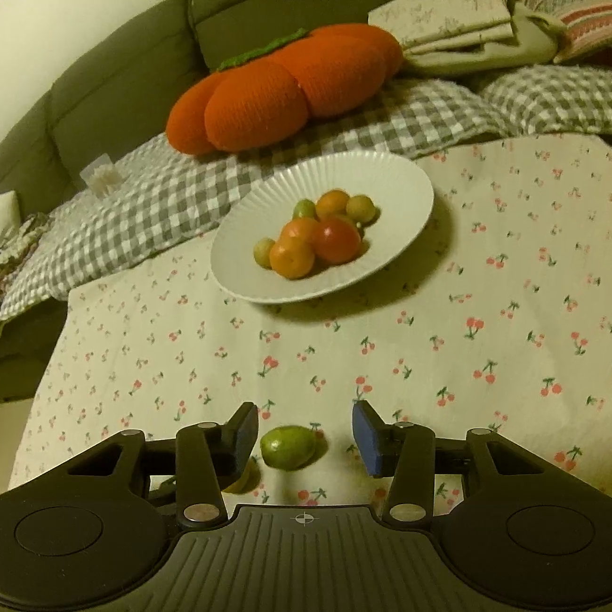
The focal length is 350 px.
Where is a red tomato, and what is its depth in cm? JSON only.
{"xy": [334, 241], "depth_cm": 26.9}
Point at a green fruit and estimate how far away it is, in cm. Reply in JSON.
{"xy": [287, 447], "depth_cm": 19.8}
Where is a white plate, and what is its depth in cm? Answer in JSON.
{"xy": [392, 181], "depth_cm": 30.6}
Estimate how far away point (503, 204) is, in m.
0.276
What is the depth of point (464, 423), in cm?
18.3
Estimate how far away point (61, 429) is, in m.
0.324
